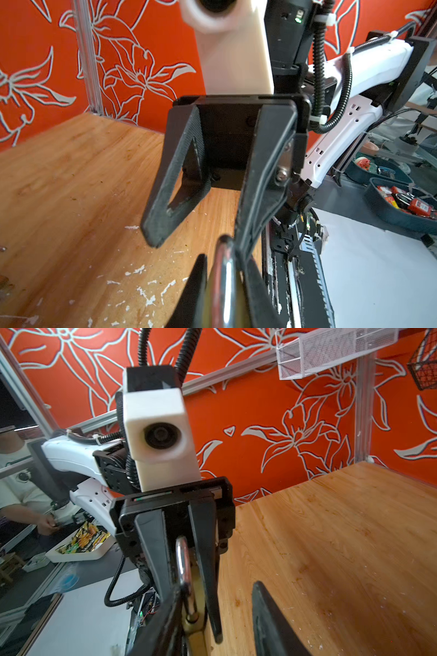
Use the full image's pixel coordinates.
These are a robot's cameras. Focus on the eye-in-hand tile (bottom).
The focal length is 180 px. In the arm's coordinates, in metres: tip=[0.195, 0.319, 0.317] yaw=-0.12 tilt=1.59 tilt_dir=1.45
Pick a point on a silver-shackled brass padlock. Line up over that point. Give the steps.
Silver-shackled brass padlock: pixel (182, 564)
Going straight down, the gripper lands at: (221, 606)
Error right in the picture ≈ -0.016 m
Error up in the picture ≈ 0.012 m
Picture right, in the arm's axes = (cos(yaw), sin(yaw)) = (cos(-0.12), sin(-0.12)) = (0.993, -0.120)
Picture up, in the arm's axes = (-sin(yaw), cos(yaw)) = (0.120, 0.993)
Move = error right × picture right + error up × picture up = -0.016 × (0.993, -0.120) + 0.012 × (0.120, 0.993) = (-0.014, 0.014) m
New position = tip + move = (0.195, 0.319) + (-0.014, 0.014) = (0.181, 0.333) m
Distance to move = √((-0.014)² + 0.014²) = 0.01980 m
Lined up already (within 0.02 m)? 0.01980 < 0.02, so yes
